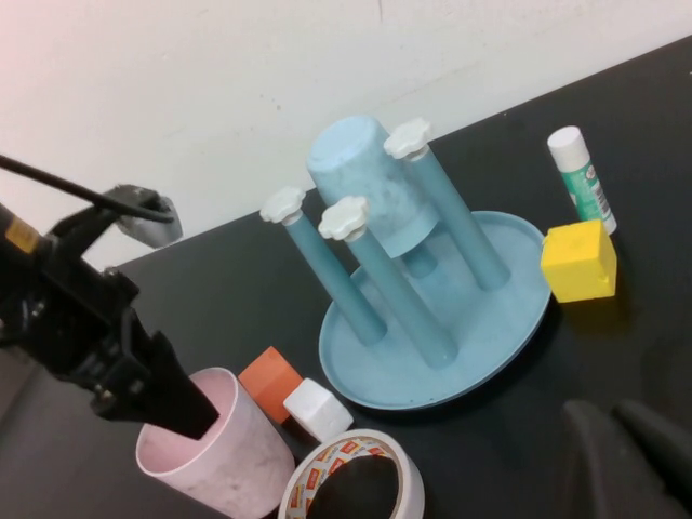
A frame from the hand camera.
Guess how far the cup at (373, 184) is from the lens. In millimetres, please. Tell me briefly.
Looks like 383 mm.

Please tell me the depth of point (410, 460) as seen from the camera. In millimetres, please. Tell me briefly.
352 mm or so.

how far is it point (458, 69) to the cup at (373, 184)
In millimetres, please. Tell me briefly.
Just about 240 mm.

I want the one farther from the camera, point (411, 103) or point (671, 355). Tell me briefly.
Farther: point (411, 103)

Quick one: depth of point (596, 268) (millimetres)? Tell me briefly.
Estimated at 369 mm.

Looking at this photo, what's the depth of point (123, 409) (millimetres)? Tell me briefly.
Estimated at 342 mm.

